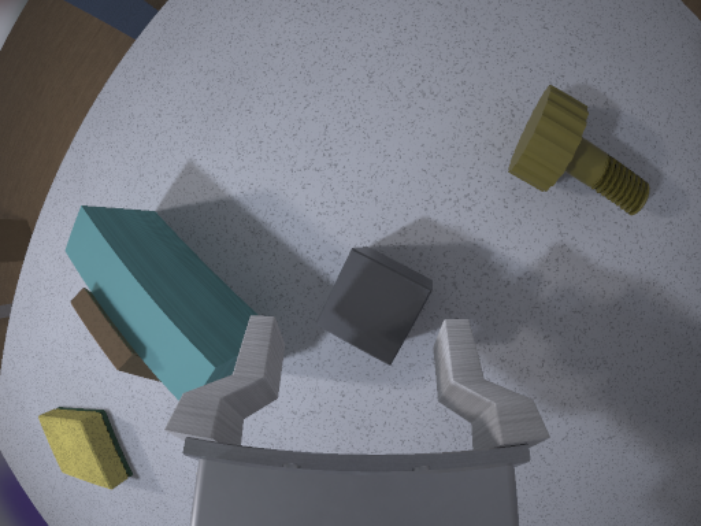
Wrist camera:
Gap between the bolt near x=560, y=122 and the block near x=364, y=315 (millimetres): 64
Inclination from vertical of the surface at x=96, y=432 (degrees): 0
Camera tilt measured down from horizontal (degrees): 76
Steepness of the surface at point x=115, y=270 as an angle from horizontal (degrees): 0
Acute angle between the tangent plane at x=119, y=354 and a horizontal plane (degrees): 36
